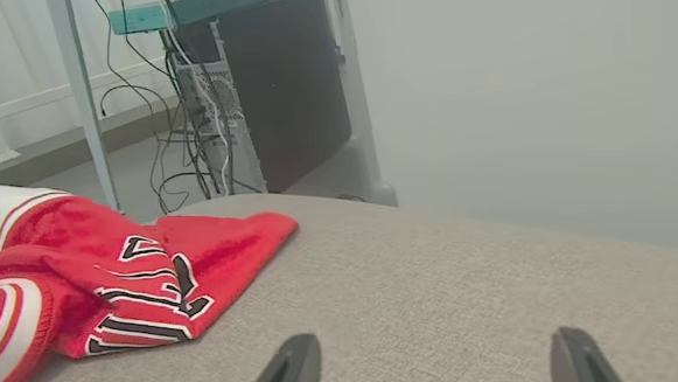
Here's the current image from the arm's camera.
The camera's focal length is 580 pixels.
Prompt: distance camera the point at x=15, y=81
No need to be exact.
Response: 166 cm.

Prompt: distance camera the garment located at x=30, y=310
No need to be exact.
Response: 33 cm.

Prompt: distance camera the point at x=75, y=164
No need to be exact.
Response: 173 cm.

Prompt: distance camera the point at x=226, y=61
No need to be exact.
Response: 118 cm.

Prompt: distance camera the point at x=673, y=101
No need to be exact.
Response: 52 cm.

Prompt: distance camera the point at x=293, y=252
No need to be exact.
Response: 42 cm.

